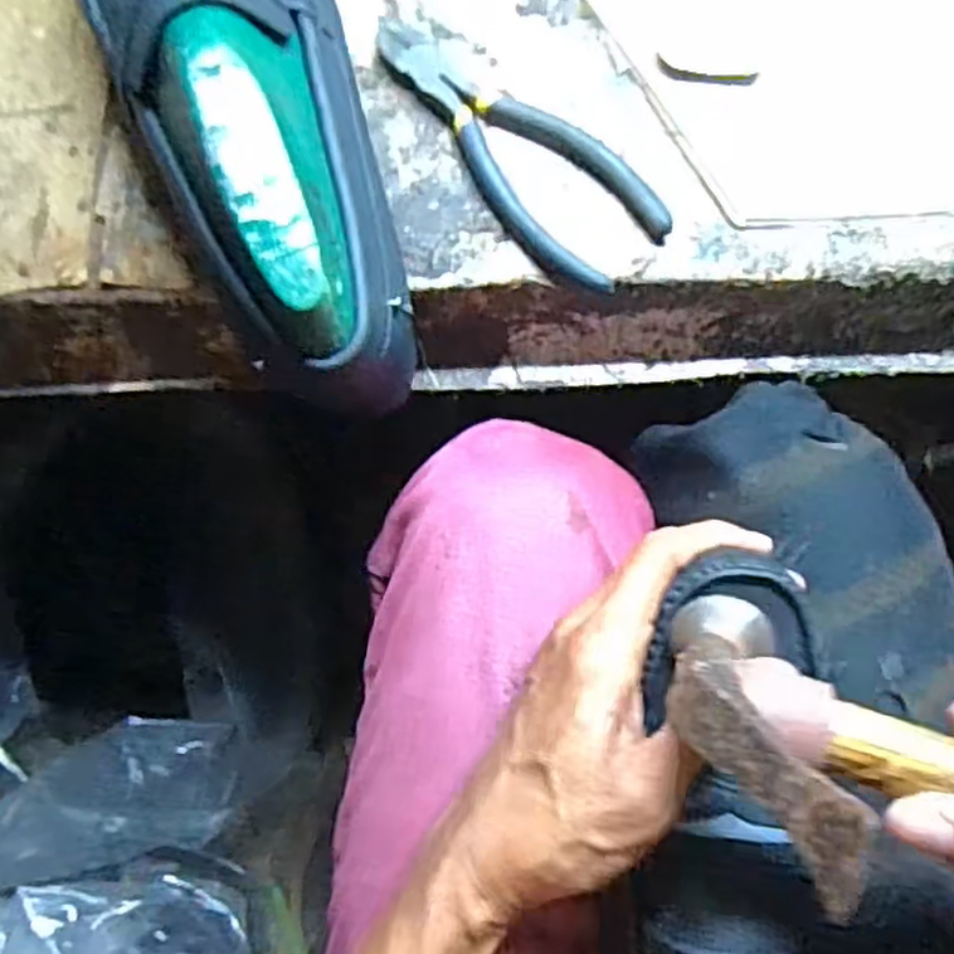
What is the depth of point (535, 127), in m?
0.380
